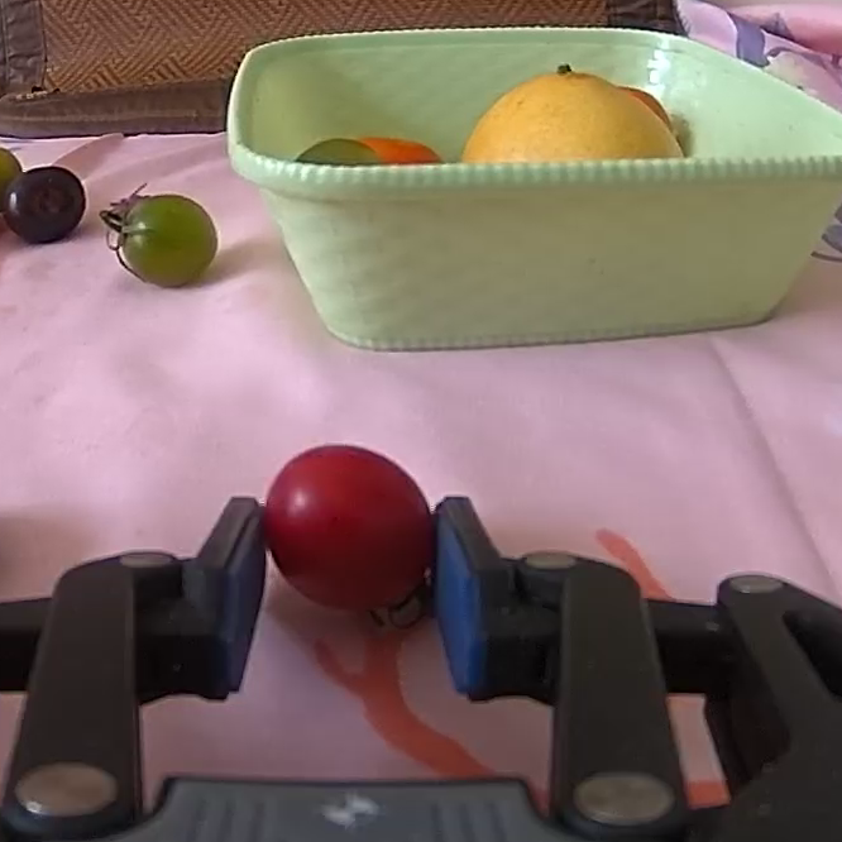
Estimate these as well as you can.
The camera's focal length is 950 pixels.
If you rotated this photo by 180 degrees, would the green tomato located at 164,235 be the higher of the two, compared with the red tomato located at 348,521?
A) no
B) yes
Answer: A
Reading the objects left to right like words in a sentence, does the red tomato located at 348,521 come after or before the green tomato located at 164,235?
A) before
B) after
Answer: B
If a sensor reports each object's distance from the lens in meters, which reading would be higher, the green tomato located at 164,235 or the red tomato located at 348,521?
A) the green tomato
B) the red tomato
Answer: A
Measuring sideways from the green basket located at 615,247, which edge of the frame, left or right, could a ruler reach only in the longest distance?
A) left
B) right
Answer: A
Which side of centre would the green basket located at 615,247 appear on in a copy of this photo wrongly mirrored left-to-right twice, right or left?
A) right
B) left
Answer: A
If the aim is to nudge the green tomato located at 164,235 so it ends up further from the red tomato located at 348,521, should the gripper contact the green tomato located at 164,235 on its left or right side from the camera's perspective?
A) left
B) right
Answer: B
